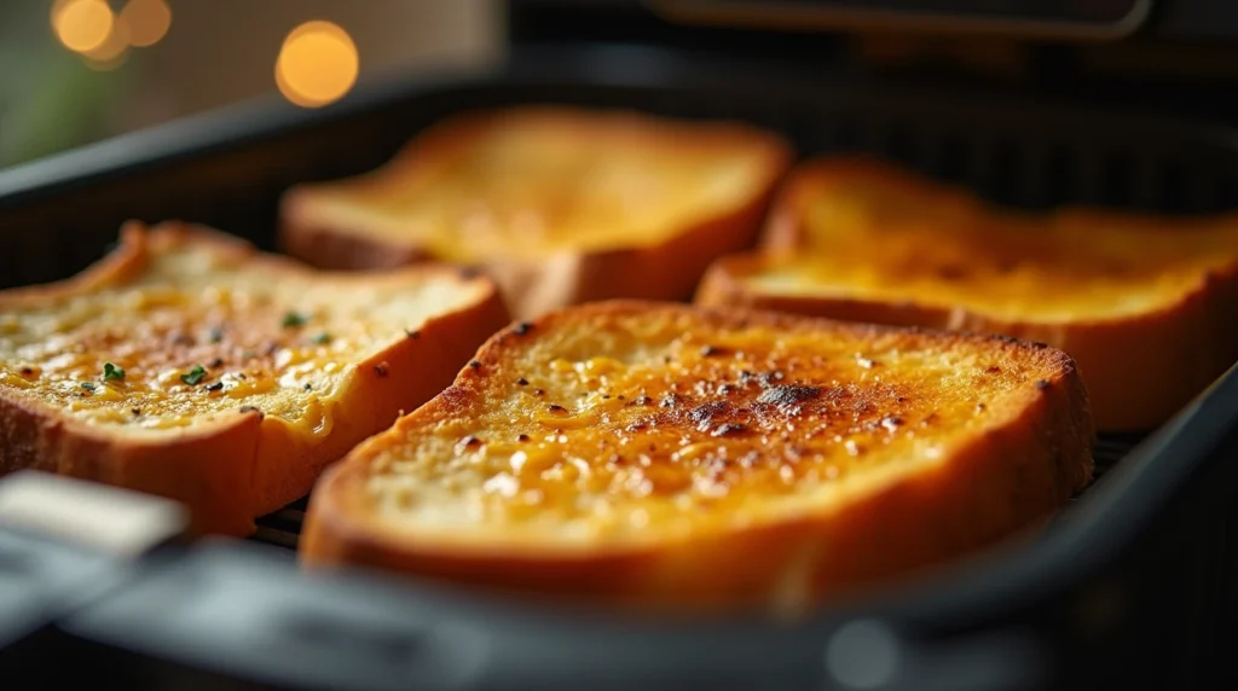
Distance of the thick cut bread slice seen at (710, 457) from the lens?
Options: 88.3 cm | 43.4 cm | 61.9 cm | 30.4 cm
30.4 cm
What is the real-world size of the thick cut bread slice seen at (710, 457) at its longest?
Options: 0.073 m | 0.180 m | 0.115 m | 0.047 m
0.115 m
